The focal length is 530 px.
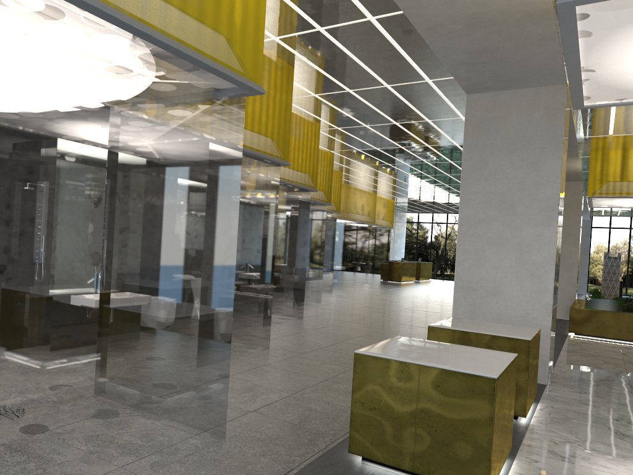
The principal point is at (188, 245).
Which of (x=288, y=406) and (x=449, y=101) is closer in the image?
(x=288, y=406)

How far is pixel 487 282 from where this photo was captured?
10.0 m

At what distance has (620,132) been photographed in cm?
1459

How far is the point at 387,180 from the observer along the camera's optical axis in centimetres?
2740

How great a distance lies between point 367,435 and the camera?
533 centimetres

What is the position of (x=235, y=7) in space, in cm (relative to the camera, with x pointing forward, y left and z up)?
(537, -49, 242)

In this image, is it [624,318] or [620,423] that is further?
[624,318]

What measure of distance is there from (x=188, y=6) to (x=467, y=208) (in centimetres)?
786

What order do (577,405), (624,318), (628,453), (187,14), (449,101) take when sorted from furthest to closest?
(624,318) → (449,101) → (577,405) → (628,453) → (187,14)

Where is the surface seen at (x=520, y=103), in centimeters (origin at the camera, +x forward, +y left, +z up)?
(978, -617, 263)

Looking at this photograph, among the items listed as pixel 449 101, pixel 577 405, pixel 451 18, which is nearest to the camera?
pixel 451 18

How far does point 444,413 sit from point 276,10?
251 inches

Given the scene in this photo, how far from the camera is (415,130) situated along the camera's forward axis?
15.9 meters

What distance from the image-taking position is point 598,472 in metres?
5.59

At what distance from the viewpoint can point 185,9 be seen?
15.6 feet

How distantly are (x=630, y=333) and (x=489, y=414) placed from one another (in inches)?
566

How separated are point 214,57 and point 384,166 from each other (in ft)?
64.6

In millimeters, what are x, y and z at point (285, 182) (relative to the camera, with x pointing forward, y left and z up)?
(14186, -2614, 1687)

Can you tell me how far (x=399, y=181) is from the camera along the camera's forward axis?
27.6 metres

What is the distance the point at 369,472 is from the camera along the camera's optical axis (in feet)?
17.1

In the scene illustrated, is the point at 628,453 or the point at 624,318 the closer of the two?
the point at 628,453

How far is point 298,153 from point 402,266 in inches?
1062

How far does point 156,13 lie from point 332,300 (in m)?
19.2
